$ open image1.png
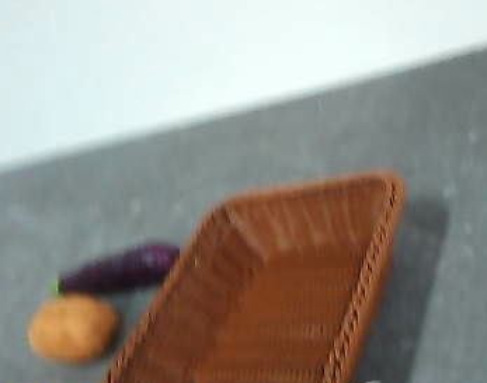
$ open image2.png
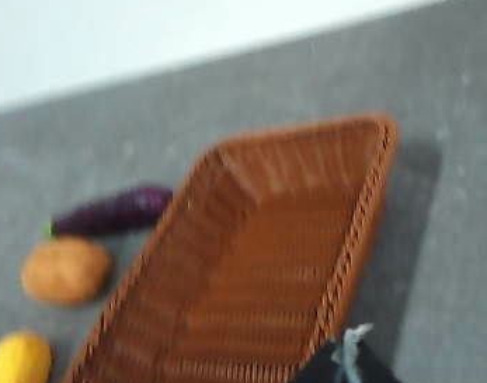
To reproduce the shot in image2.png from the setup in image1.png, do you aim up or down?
down

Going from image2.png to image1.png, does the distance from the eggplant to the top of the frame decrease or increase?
increase

